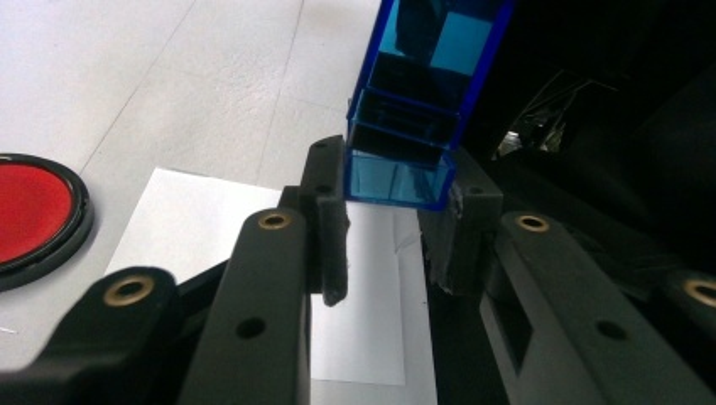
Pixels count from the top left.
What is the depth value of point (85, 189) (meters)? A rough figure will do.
0.18
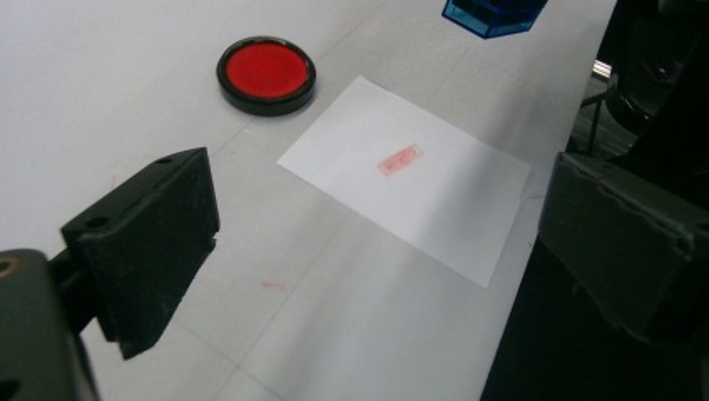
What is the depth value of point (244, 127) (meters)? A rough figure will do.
0.24
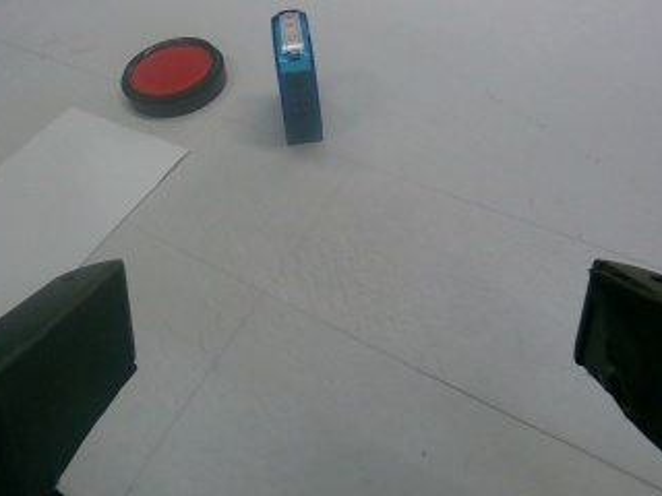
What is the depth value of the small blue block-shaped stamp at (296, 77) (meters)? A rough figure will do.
0.23
